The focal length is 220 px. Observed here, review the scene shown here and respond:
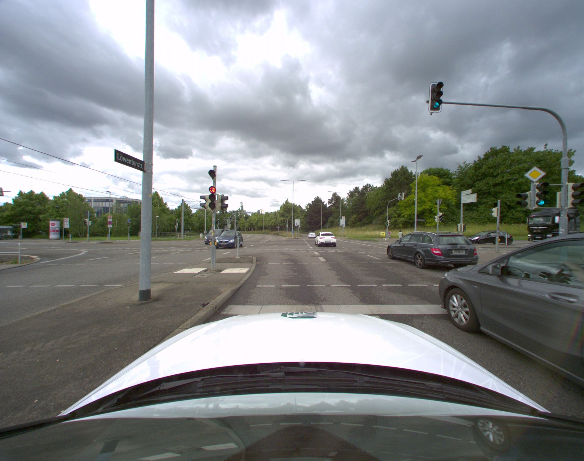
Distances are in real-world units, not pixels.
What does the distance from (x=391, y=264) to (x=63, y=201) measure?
73111 mm

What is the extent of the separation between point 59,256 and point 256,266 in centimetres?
1446

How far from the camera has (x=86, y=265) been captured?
10.1m

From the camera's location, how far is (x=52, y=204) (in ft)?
174

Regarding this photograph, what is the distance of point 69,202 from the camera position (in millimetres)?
54615

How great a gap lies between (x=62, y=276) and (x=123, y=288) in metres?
4.21

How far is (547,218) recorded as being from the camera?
2308 cm

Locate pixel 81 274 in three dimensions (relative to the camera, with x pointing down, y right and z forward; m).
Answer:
(1.61, -7.65, 7.81)

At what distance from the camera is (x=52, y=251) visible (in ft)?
58.1

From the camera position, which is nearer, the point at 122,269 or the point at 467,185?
the point at 122,269

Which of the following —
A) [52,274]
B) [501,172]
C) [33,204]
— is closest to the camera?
[52,274]

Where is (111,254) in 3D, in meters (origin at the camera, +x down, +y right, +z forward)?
(1.72, -12.63, 14.95)

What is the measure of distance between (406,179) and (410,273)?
166 ft

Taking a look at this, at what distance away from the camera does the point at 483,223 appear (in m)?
42.5

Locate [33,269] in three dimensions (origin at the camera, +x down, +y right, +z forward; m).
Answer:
(1.67, -10.94, 9.10)

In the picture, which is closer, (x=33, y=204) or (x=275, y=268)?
(x=275, y=268)

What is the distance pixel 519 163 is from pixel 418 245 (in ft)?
167

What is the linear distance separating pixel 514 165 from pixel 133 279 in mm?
59041

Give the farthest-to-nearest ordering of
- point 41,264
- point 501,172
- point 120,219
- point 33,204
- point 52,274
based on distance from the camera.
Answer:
point 33,204
point 120,219
point 501,172
point 41,264
point 52,274

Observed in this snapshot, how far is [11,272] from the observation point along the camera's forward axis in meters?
8.45

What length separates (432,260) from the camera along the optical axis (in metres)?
7.83

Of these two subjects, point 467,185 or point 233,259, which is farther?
point 467,185

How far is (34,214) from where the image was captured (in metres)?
55.0
